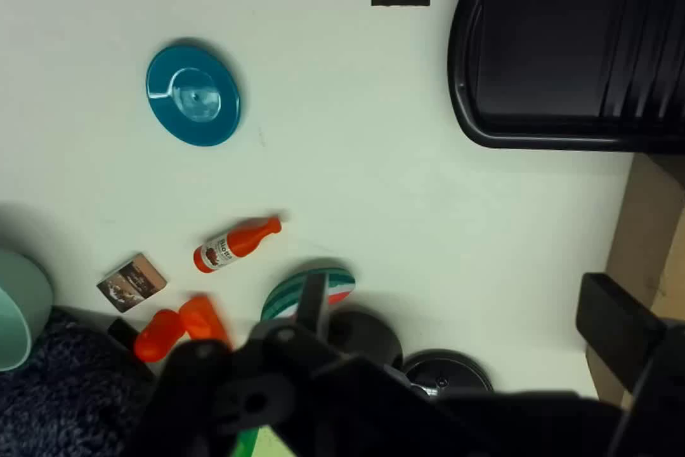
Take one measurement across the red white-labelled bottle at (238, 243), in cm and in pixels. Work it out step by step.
True size ≈ 11.1 cm
Edges: (194, 264), (280, 223)
Apparent size = √((280 − 194)² + (264 − 223)²) = 95 px
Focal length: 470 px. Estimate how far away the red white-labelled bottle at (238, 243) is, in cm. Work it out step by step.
Distance from the camera = focal length × true size ÷ apparent size = 470 × 11.1 ÷ 95 = 54.9 cm
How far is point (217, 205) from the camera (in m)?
0.52
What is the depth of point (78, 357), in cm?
58.0
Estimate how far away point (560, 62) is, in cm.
39.1
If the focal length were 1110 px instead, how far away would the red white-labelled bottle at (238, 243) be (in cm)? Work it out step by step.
Distance from the camera = focal length × true size ÷ apparent size = 1110 × 11.1 ÷ 95 = 129.7 cm
